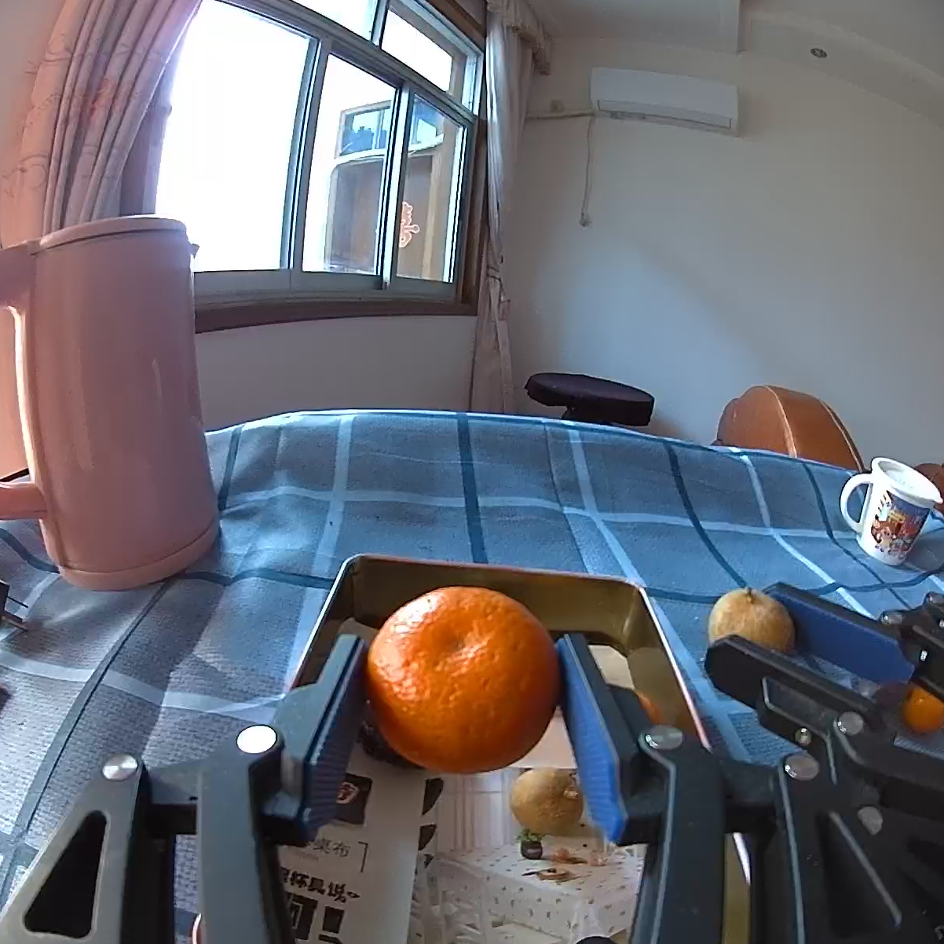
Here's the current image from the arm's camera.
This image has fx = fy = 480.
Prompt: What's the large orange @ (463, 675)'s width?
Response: 4.3 cm

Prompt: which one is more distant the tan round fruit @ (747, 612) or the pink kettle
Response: the pink kettle

